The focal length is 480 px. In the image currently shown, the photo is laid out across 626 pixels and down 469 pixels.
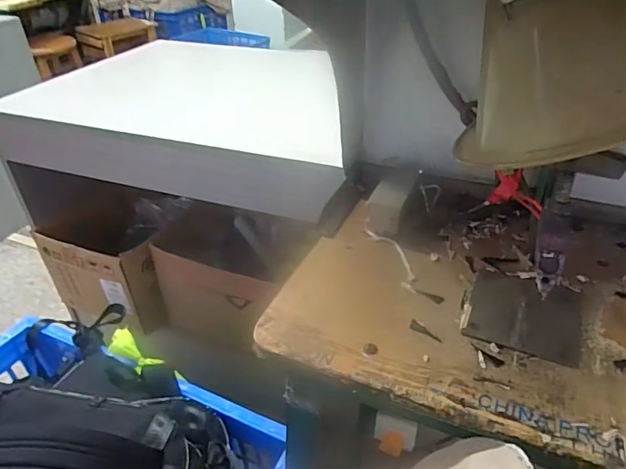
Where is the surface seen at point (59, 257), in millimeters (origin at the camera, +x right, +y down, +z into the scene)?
(-623, 57, 1201)

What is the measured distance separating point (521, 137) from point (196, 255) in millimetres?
993

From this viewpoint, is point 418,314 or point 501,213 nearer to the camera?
point 418,314

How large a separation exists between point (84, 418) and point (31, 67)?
1913mm

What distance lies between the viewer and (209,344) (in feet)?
4.316

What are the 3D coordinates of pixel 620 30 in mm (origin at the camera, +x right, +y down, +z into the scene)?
(181, -120, 275)

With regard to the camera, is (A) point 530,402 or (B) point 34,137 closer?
(A) point 530,402

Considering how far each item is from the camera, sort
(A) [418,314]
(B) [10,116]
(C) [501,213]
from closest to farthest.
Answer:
(A) [418,314], (C) [501,213], (B) [10,116]

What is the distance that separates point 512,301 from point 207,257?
34.88 inches

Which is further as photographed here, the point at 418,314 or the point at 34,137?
the point at 34,137

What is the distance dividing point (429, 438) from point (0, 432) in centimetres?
73.7

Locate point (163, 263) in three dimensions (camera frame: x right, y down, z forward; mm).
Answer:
(-357, 70, 1159)

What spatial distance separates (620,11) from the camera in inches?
10.96

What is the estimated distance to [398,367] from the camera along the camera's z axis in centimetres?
42.0

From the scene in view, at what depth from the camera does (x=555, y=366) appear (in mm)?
414

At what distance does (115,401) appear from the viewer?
69.5 centimetres

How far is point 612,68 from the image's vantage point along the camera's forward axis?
27.3 cm

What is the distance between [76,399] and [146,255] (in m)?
0.469

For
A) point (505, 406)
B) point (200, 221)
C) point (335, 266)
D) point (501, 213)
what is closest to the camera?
point (505, 406)

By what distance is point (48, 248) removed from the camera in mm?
1197

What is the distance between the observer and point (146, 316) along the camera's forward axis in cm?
123.0

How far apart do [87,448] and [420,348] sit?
44.0cm

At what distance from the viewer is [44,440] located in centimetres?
58.6
